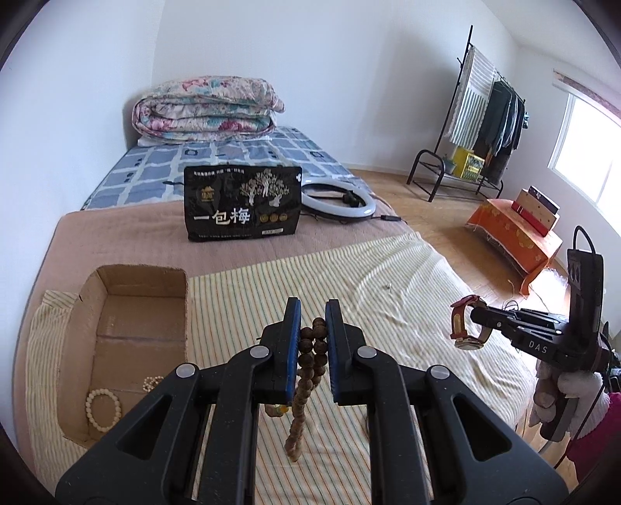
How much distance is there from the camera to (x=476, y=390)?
282mm

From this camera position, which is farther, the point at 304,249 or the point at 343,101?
the point at 343,101

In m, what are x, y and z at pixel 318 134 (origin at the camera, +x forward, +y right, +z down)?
(1.707, 0.053, -0.845)

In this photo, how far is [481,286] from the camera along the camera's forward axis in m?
1.070

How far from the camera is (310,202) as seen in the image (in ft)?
1.937

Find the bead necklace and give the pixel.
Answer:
(307, 365)

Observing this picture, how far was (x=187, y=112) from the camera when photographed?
2.852 ft

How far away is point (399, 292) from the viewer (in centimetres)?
44.1

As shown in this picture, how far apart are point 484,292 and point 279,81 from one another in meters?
1.798

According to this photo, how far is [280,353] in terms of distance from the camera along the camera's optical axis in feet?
0.246

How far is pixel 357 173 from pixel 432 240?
0.927 metres

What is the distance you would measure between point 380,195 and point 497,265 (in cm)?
100.8

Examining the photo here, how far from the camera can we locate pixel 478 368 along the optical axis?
31.8 centimetres

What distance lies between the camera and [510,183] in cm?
218.6

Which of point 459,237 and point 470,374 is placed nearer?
point 470,374

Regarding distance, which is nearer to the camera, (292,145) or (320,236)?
(320,236)

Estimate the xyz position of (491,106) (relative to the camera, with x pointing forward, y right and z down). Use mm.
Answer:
(1469, 1685, -1293)

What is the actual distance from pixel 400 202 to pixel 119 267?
1730 millimetres
